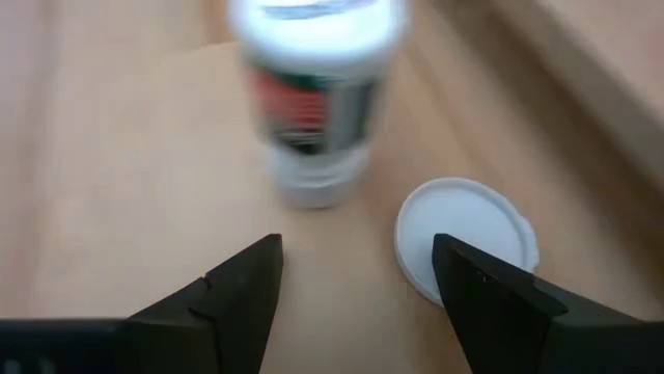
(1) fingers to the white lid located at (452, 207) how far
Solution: 3.5 centimetres
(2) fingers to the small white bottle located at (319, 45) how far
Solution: 6.7 centimetres
